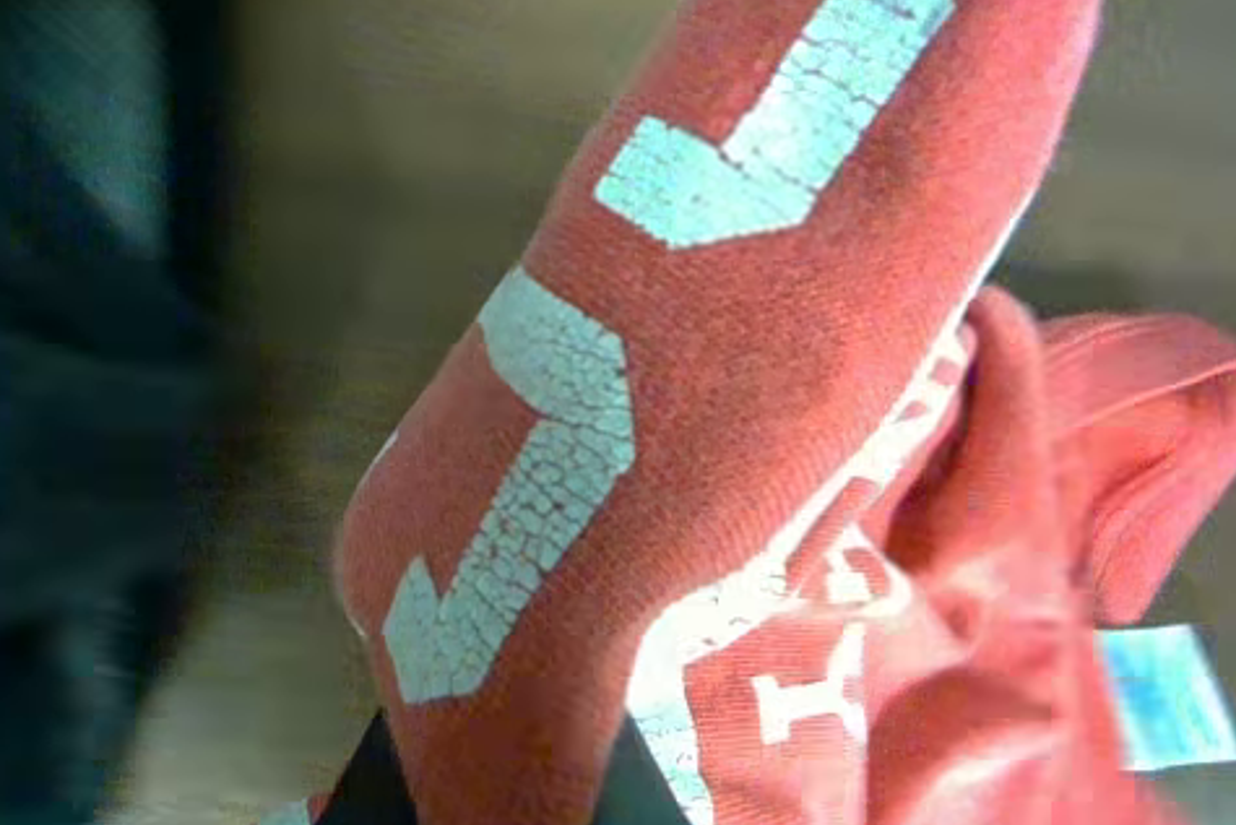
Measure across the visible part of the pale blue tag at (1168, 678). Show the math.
Real size ~ 4.2 cm
Opposite edges: (1157, 628), (1188, 768)
Apparent size = sqrt((1188 - 1157)**2 + (768 - 628)**2) = 143 px
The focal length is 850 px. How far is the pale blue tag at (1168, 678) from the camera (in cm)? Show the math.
Distance = focal length * real size / apparent size = 850 * 4.2 / 143 = 25.0 cm
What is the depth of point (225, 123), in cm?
20.4
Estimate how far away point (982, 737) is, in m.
0.185
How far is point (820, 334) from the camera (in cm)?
7.2
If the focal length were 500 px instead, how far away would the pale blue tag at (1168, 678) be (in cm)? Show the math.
Distance = focal length * real size / apparent size = 500 * 4.2 / 143 = 14.7 cm
